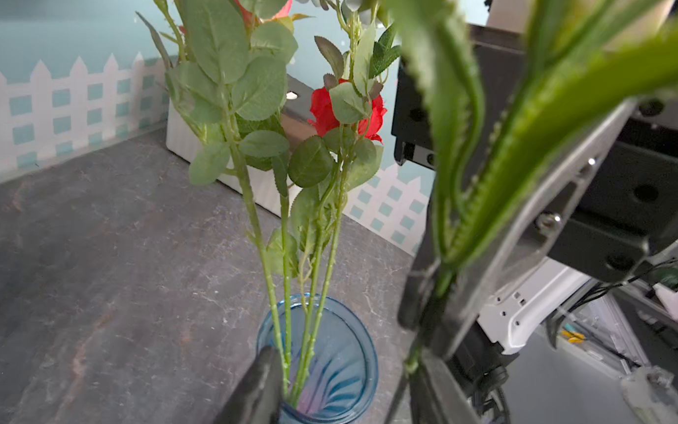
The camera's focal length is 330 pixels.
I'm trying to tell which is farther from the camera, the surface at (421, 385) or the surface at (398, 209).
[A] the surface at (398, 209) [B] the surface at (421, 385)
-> [A] the surface at (398, 209)
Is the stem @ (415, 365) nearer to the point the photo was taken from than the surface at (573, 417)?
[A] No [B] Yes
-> [B] Yes
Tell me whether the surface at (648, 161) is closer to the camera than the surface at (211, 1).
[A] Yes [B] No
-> [A] Yes
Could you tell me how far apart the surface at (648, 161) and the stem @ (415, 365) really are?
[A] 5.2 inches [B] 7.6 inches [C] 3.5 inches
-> [C] 3.5 inches
